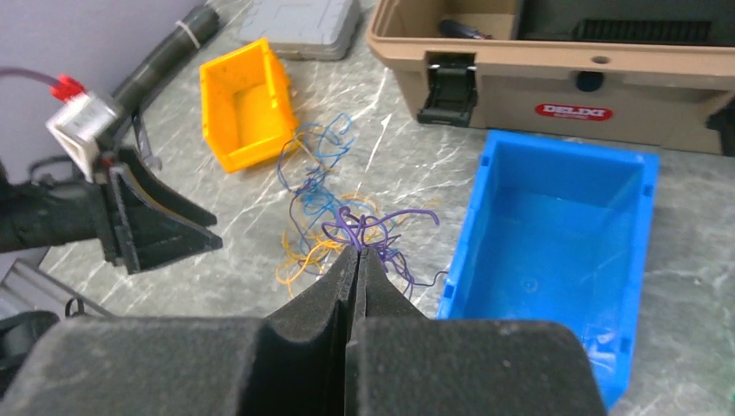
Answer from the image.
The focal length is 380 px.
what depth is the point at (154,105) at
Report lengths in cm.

71.6 cm

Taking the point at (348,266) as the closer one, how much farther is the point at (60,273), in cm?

51.5 cm

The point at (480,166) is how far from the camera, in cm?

37.7 cm

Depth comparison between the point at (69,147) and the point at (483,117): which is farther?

The point at (483,117)

